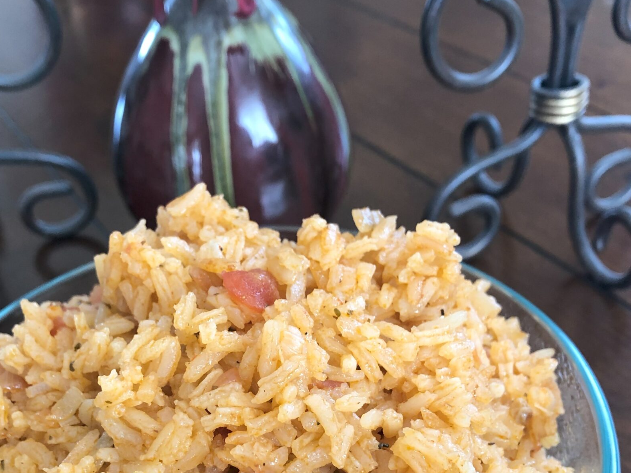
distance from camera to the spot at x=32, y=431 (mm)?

about 307 millimeters

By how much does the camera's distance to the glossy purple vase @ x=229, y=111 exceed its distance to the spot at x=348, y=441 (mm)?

about 143 millimeters

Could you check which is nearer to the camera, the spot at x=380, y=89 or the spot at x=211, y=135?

the spot at x=211, y=135

